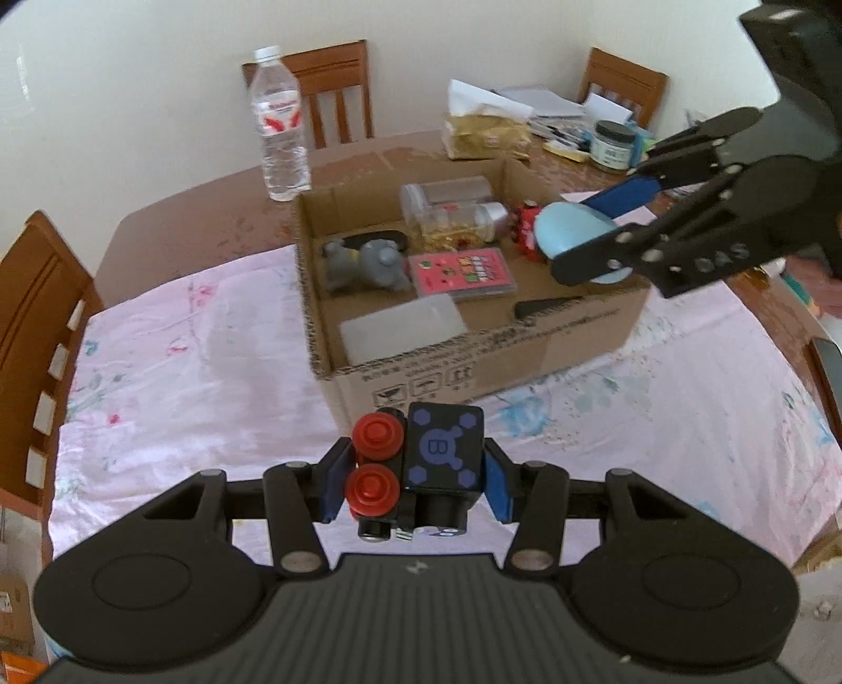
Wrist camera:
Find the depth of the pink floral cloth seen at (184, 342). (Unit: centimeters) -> 32.8cm
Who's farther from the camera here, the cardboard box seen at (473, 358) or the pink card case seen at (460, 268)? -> The pink card case
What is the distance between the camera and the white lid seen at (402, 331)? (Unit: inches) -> 10.3in
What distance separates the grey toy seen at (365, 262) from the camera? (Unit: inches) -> 12.3in
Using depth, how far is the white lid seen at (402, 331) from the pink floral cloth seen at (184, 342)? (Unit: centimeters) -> 22.2cm
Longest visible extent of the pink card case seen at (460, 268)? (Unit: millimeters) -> 86mm
